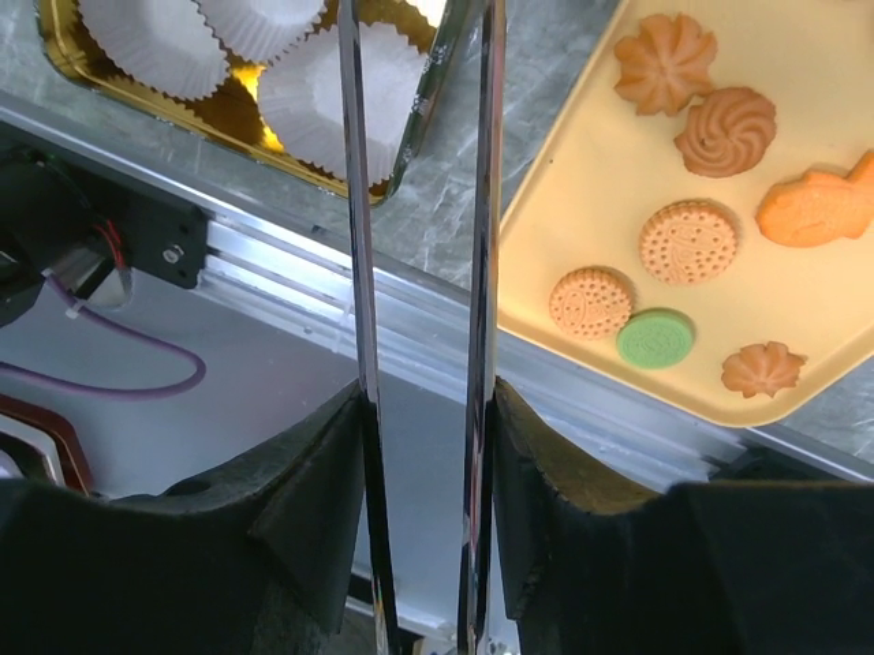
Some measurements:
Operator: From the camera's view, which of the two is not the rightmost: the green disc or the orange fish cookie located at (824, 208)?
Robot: the green disc
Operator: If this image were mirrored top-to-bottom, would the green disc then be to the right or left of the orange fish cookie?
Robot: left
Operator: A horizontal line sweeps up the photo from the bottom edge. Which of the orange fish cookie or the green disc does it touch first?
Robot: the green disc
